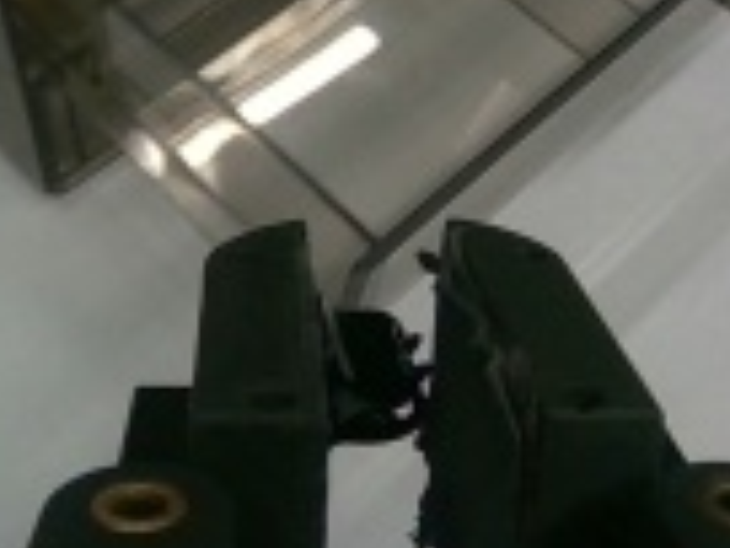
> Camera-to-point at (163, 496) range? Round it.
7 centimeters
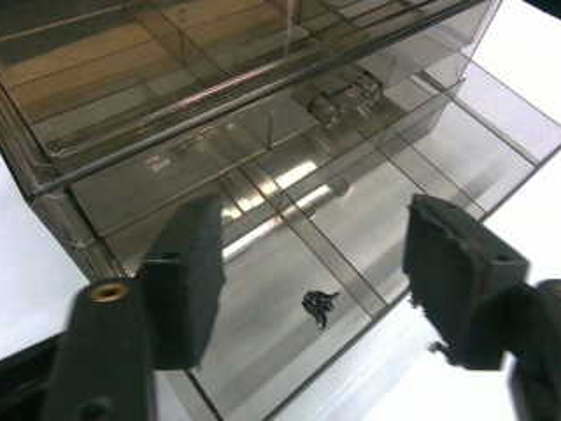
> Camera-to-point at (398, 404) range? Round it.
17 centimeters
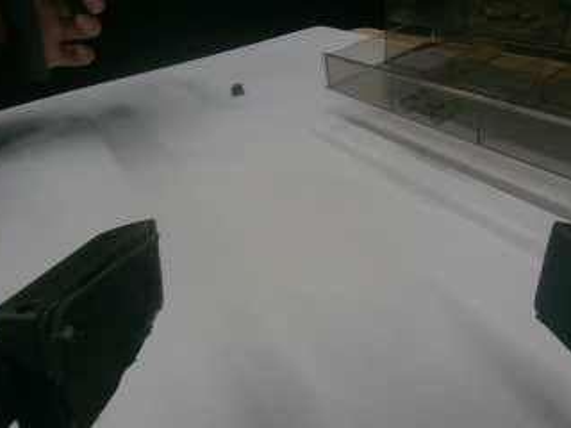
> Camera-to-point at (313, 341) range? Round it.
17 centimeters
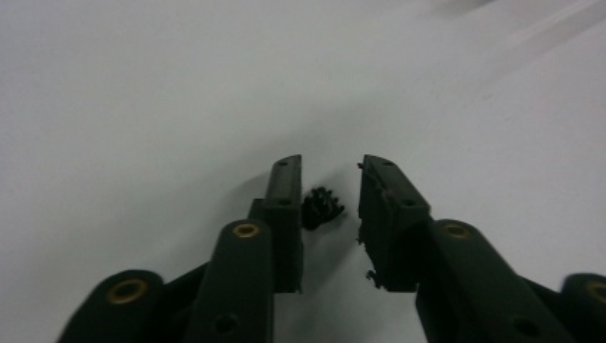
> Camera-to-point at (436, 286) range? Round it.
7 centimeters
